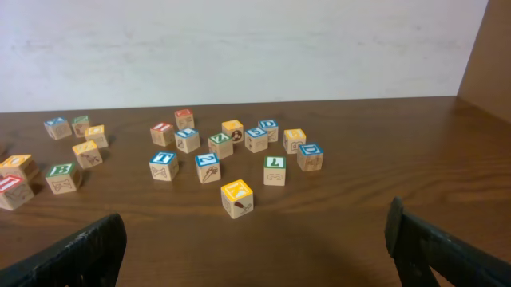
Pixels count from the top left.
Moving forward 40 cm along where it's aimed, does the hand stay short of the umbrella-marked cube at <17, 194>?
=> No
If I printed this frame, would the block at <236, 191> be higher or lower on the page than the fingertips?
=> In the frame, the block at <236, 191> appears higher than the fingertips.
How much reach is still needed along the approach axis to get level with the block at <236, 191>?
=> Close to 18.4 cm.
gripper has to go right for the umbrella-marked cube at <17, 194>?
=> No
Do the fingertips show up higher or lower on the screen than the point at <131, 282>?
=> The fingertips are higher in the 2D image.
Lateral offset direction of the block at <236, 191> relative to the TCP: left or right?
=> The answer is left.
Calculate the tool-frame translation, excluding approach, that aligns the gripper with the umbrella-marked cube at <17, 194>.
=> Move the gripper 30.5 cm to the left and 12.7 cm down.
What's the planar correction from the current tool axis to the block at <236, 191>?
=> The in-plane displacement from the gripper axis to the block at <236, 191> amounts to 2.1 cm to the left and 11.0 cm down.
